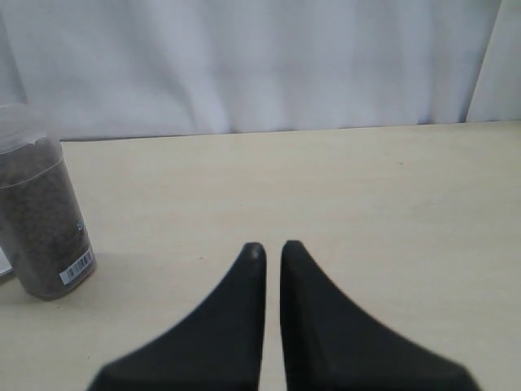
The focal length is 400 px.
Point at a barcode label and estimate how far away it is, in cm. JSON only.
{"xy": [67, 276], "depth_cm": 39.0}
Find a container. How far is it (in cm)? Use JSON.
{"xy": [44, 236], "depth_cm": 36.3}
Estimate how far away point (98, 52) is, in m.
0.626
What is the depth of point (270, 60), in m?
0.609
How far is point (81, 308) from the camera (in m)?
0.383
